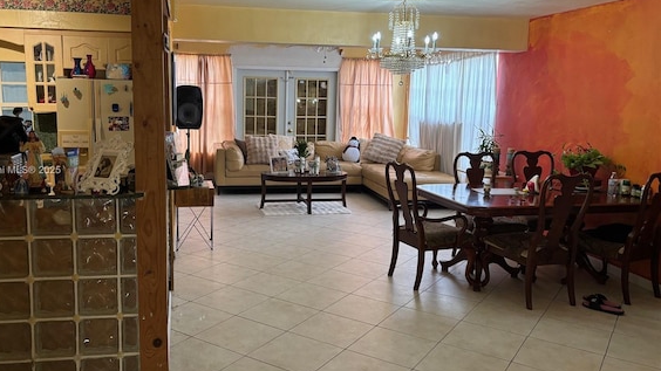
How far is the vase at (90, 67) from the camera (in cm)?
479.3
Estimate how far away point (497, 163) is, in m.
5.53
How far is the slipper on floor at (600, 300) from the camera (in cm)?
359.5
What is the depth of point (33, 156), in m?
2.25
